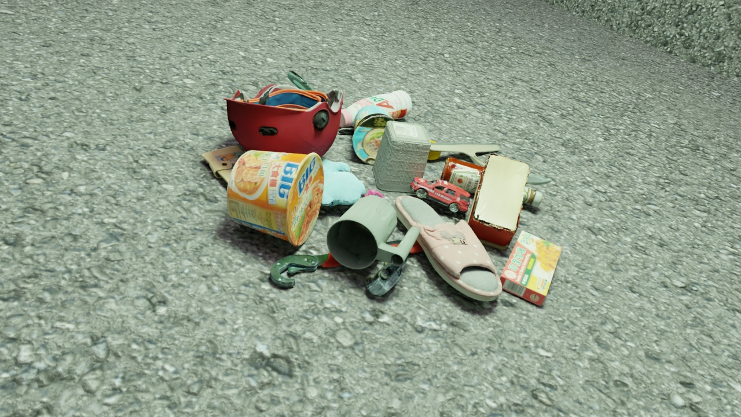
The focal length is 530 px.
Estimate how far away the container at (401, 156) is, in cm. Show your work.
Endpoints: (411, 123), (392, 191)
Real size ≈ 14.1 cm
Size in pixels = √((411 - 392)² + (191 - 123)²) = 71 px
Depth = focal length × real size / size in pixels = 530 × 14.1 / 71 = 105.3 cm
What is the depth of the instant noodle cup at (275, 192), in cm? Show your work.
Endpoints: (226, 195), (322, 195)
Real size ≈ 15.3 cm
Size in pixels = 322 - 226 = 96 px
Depth = focal length × real size / size in pixels = 530 × 15.3 / 96 = 84.5 cm
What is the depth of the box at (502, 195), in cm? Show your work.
Endpoints: (513, 159), (486, 244)
Real size ≈ 16.5 cm
Size in pixels = √((513 - 486)² + (244 - 159)²) = 89 px
Depth = focal length × real size / size in pixels = 530 × 16.5 / 89 = 98.3 cm
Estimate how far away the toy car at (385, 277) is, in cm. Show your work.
Endpoints: (371, 294), (404, 263)
Real size ≈ 7.0 cm
Size in pixels = √((404 - 371)² + (294 - 263)²) = 45 px
Depth = focal length × real size / size in pixels = 530 × 7.0 / 45 = 82.4 cm
